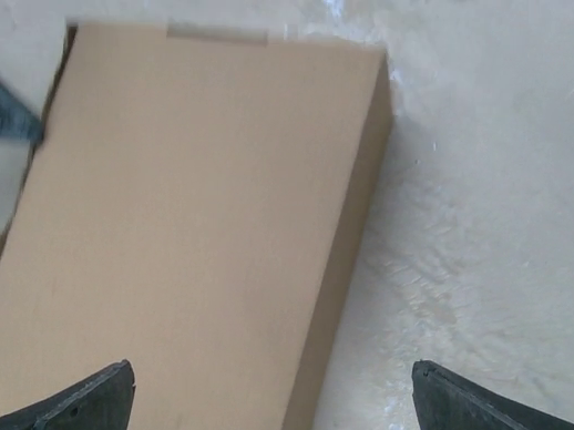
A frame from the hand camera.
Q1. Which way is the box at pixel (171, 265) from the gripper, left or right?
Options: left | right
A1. left

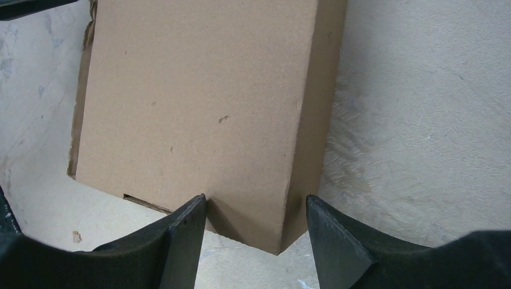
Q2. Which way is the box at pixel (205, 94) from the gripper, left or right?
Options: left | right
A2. left

